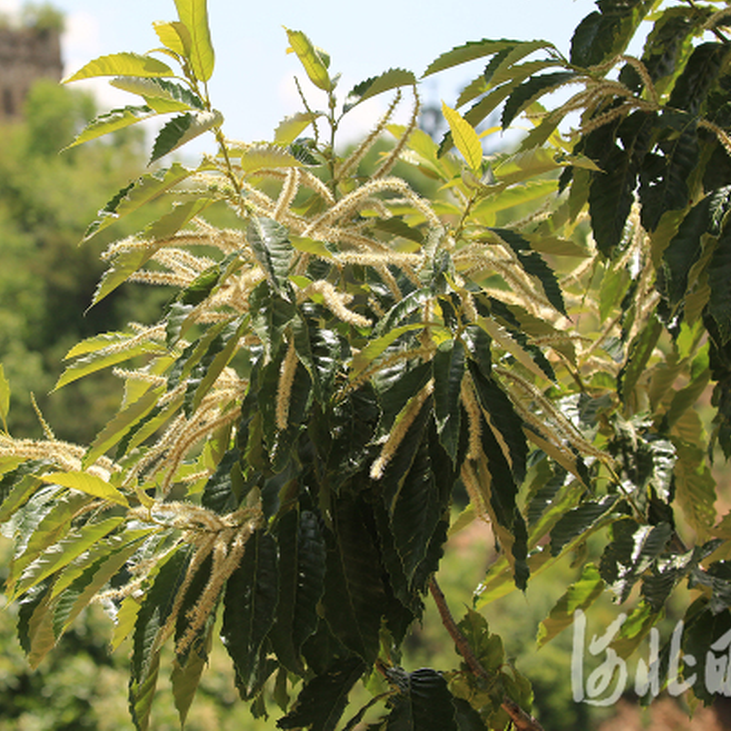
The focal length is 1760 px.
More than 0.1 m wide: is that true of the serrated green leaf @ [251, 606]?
no
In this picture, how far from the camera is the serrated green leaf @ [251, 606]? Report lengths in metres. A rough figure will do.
1.6 m
